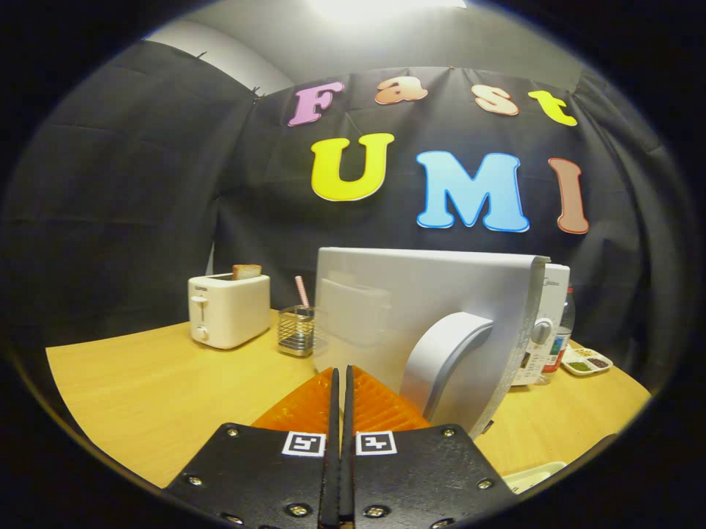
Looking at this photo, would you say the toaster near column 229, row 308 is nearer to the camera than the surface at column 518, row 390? No
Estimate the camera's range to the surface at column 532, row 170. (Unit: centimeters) 54.4
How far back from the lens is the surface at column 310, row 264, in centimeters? 78.5
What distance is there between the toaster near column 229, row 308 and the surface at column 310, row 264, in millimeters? 395
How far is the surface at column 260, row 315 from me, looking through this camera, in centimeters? 54.0
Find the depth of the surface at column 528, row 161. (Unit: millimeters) 548
